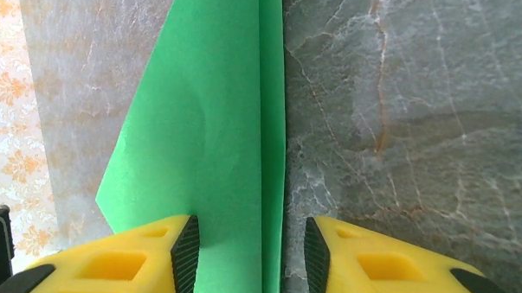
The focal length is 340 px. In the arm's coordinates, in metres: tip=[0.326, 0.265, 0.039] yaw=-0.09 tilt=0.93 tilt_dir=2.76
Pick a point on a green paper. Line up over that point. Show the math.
Green paper: at (190, 156)
Going straight down, the gripper lands at: (307, 205)
Gap right in the picture ≈ -0.021 m
Gap up in the picture ≈ 0.017 m
Picture right, in the arm's axes = (cos(yaw), sin(yaw)) = (cos(-0.09), sin(-0.09)) = (0.996, -0.090)
Picture up, in the arm's axes = (-sin(yaw), cos(yaw)) = (0.090, 0.996)
Move = gap right · picture right + gap up · picture up = -0.021 · (0.996, -0.090) + 0.017 · (0.090, 0.996) = (-0.019, 0.019) m
Target = tip + move = (0.326, 0.265) + (-0.019, 0.019) = (0.307, 0.284) m
Distance to move = √((-0.019)² + 0.019²) = 0.027 m
Already lined up (within 0.02 m)? 0.027 ≥ 0.02, so no
